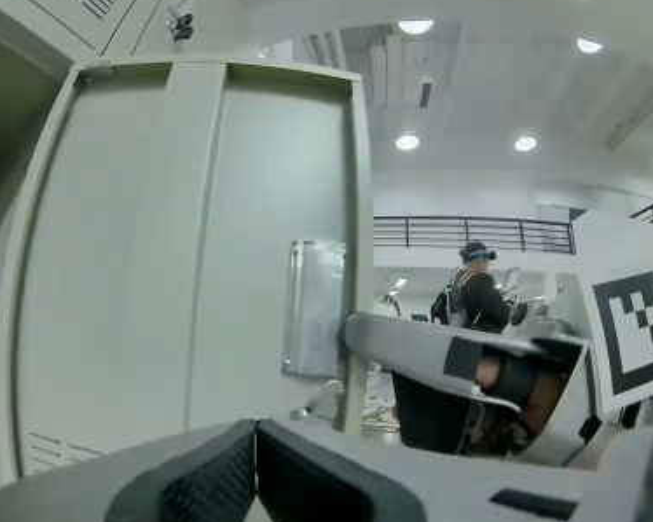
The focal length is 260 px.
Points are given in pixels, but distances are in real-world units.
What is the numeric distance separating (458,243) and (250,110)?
6.775m

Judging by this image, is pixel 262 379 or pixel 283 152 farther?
pixel 283 152

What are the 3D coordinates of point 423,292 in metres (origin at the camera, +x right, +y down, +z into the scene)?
(2.249, 0.688, 6.204)

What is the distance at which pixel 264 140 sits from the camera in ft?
0.610

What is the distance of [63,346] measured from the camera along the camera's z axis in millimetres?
111

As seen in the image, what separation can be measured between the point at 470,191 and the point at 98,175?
23.580 ft

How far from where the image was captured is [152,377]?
0.121m

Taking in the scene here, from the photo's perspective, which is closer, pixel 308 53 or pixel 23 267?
pixel 23 267

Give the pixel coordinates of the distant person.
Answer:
[481,285]

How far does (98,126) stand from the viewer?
6.01 inches

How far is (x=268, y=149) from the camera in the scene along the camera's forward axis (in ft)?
0.606

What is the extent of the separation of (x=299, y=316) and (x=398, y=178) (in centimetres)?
695.6

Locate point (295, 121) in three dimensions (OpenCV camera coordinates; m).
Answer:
(-0.019, -0.109, 0.197)

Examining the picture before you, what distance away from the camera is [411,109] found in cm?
503.1

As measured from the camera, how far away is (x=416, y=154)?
6119 millimetres

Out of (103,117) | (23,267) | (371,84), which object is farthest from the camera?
(371,84)

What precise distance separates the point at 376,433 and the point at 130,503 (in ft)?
3.887

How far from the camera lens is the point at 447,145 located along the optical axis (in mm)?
5776
